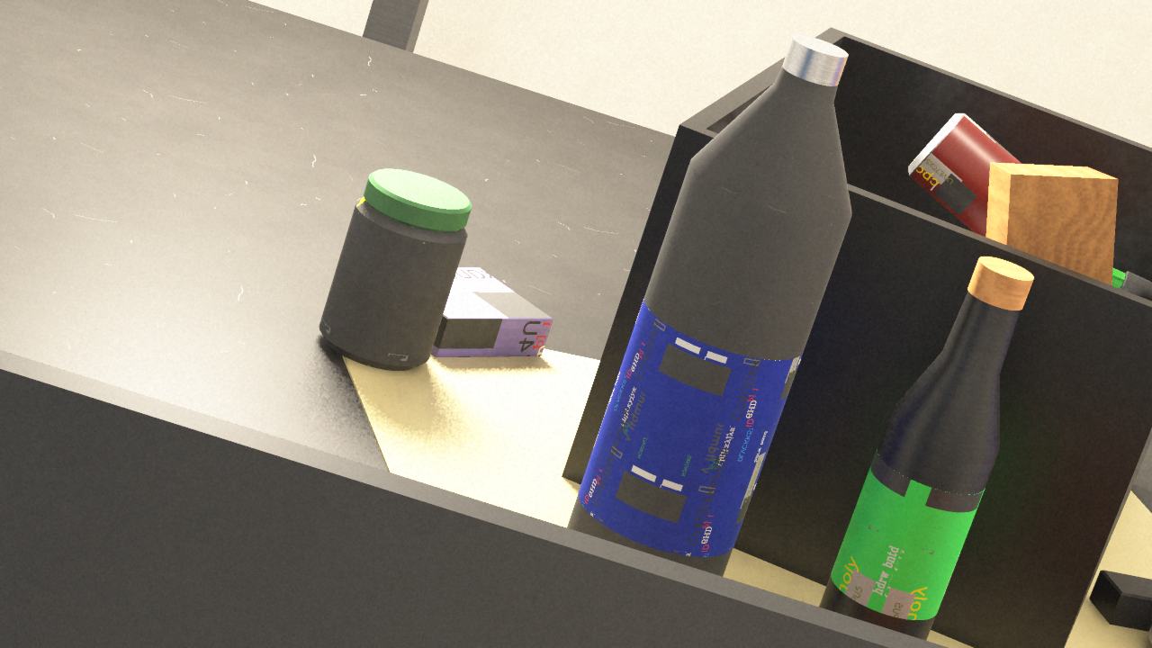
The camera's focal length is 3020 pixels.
camera depth of the jar at (396, 270): 1.78 meters
sensor-to-block at (1056, 214) distance: 1.66 meters
distance camera to pixel (343, 497): 1.26 meters
the bottle at (724, 323) vs pixel (6, 271) closest: the bottle at (724, 323)
pixel (590, 244) depth: 2.18 meters
pixel (1012, 628) range from camera: 1.68 meters
pixel (1081, 19) farther than pixel (426, 527) by: 3.76 meters
pixel (851, 413) camera depth: 1.68 meters
